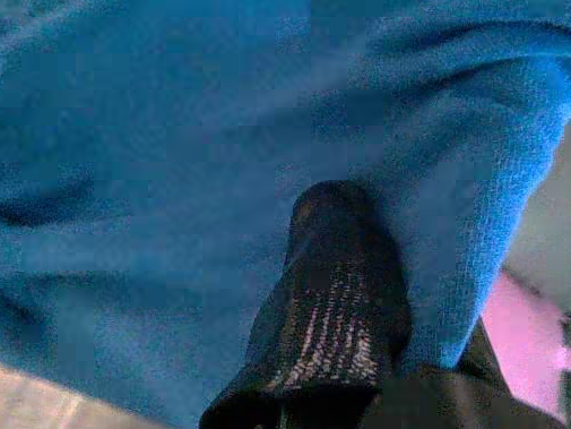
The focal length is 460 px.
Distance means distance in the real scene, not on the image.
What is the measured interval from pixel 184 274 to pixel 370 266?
6.4cm

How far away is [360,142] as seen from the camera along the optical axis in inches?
3.83

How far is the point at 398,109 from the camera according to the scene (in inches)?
3.49

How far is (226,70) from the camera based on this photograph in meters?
0.123

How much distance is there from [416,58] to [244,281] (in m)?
0.061

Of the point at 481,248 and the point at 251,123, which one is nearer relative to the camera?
the point at 481,248

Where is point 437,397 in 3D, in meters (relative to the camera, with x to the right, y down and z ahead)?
(0.019, 0.023, 0.057)

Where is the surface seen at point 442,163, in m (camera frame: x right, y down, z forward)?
(0.026, -0.008, 0.074)

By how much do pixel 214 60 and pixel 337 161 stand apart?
0.049 metres

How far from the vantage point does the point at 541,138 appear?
66mm

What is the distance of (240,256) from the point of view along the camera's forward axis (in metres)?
0.109

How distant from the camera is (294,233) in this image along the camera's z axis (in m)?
0.078

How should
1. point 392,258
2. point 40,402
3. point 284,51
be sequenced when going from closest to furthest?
point 40,402 → point 392,258 → point 284,51

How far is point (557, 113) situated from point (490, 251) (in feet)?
0.087

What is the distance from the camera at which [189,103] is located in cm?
12.8

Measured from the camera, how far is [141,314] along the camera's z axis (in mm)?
120

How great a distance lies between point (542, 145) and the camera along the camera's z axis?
6.6 cm

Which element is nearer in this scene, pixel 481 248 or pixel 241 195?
pixel 481 248

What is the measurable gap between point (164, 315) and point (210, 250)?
0.80 inches

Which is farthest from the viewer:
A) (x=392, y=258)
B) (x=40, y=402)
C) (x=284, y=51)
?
(x=284, y=51)

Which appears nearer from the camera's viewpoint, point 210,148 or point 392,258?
point 392,258

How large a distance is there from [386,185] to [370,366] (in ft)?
0.129

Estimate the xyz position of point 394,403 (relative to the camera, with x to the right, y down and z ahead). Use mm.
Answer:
(15, 25, 60)
